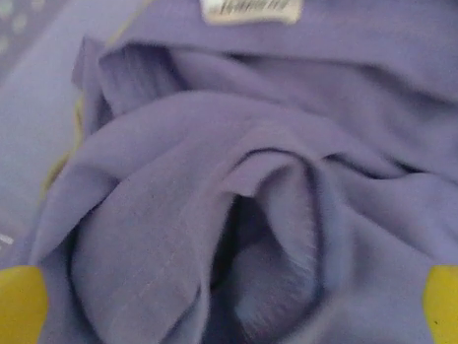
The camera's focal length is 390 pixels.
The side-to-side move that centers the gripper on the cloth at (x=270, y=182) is 1.0 centimetres to the right.
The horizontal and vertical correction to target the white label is 0.8 centimetres to the right and 5.3 centimetres up.
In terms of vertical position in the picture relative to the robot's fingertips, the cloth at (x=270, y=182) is further up.
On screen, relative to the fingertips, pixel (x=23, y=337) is lower.
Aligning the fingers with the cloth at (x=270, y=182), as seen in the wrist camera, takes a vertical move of 1.7 centimetres up.
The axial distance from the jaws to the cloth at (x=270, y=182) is 2.0 centimetres.
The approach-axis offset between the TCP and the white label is 10.7 centimetres.
